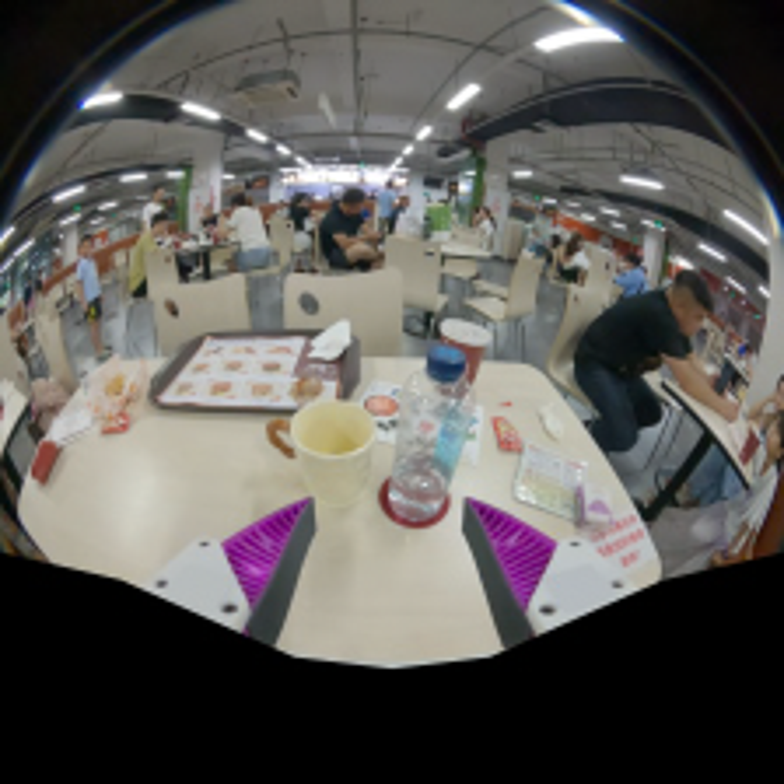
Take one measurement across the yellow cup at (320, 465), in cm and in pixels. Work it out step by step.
Actual size ≈ 11.4 cm
Edge pixels: (320, 404), (320, 502)
Size in pixels = 502 - 404 = 98 px
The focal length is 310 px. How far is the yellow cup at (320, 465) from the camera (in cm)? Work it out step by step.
Distance from the camera = focal length · actual size / size in pixels = 310 · 11.4 / 98 = 36.1 cm
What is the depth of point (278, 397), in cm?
49.8
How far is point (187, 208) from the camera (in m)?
4.499
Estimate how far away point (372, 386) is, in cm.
55.2
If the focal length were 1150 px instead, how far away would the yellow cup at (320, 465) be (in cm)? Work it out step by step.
Distance from the camera = focal length · actual size / size in pixels = 1150 · 11.4 / 98 = 133.8 cm
